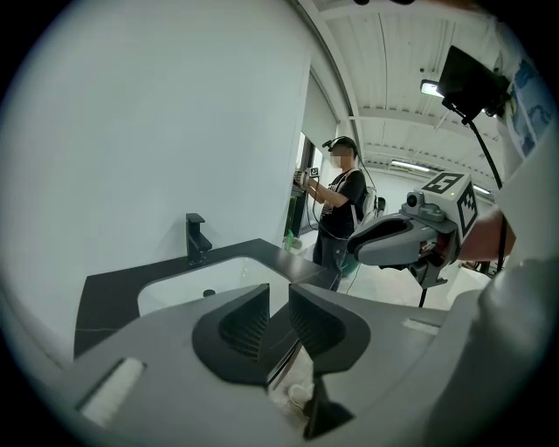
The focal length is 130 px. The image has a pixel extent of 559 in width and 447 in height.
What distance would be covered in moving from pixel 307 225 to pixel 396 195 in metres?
3.218

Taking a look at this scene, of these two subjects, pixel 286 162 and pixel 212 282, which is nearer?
pixel 212 282

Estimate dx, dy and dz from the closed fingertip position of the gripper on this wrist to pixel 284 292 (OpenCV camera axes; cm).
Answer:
(0.7, 18.9, 31.4)

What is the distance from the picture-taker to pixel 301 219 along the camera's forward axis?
170.0 centimetres

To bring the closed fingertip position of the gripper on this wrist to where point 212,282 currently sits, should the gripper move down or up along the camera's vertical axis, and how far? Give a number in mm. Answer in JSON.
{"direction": "down", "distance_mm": 168}

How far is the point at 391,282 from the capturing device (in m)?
1.644

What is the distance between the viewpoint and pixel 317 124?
134.2 centimetres

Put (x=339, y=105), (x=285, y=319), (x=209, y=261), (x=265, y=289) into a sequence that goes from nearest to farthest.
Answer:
1. (x=265, y=289)
2. (x=285, y=319)
3. (x=209, y=261)
4. (x=339, y=105)

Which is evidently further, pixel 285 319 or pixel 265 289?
pixel 285 319

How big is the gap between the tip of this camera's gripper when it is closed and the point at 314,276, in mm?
425

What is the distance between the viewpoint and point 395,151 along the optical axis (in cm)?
250.0

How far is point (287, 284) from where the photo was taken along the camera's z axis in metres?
0.438

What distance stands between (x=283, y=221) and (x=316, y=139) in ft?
3.875

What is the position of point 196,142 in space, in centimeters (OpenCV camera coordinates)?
(-29.1, -28.1, 37.7)

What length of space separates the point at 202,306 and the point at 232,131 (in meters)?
0.609

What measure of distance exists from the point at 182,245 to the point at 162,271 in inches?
4.88

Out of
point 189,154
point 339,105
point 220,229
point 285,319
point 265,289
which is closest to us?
point 265,289

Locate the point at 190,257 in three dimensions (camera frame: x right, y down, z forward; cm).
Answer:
(-31.0, 12.4, 39.9)

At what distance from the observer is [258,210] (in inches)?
28.32

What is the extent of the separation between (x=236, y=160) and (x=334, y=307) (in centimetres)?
60.3

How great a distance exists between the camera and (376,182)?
136.87 inches

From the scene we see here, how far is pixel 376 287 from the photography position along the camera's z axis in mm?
1522

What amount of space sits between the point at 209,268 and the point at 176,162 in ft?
1.252

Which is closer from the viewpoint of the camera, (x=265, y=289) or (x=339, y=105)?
(x=265, y=289)

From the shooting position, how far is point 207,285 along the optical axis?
0.410 m

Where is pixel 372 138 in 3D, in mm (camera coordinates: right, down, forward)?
(2196, -1997, 2425)

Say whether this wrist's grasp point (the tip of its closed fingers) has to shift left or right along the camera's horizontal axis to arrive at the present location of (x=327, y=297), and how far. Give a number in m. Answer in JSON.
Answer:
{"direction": "right", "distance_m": 0.025}
